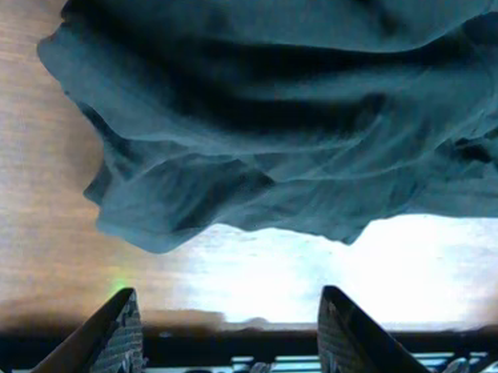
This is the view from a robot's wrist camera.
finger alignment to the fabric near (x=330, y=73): right by 4.6 cm, up by 1.8 cm
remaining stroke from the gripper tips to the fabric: 12.6 cm
